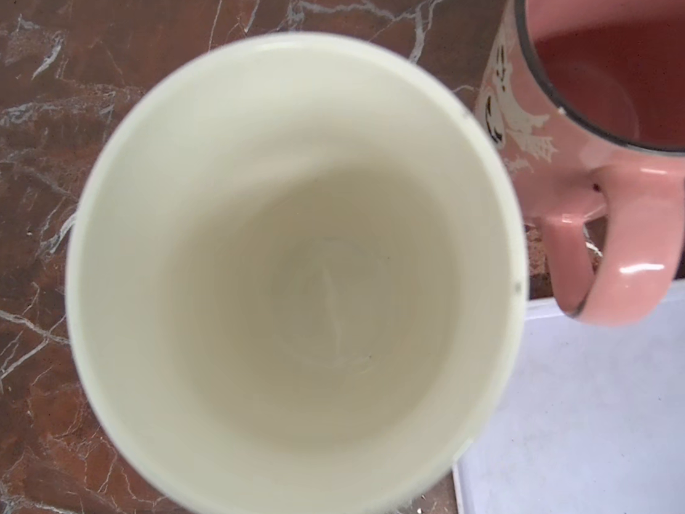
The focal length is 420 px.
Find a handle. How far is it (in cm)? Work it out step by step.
Pixel: (610, 296)
Opposite edges: (612, 166), (612, 325)
Size in pixels = 325 - 166 = 159 px
Actual size ≈ 4.5 cm
Distance = focal length × actual size / size in pixels = 420 × 4.5 / 159 = 11.9 cm
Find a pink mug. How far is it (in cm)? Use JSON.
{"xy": [679, 37], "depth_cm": 16.7}
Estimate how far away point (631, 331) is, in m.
0.21
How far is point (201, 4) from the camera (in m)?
0.28
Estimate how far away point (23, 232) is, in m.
0.30
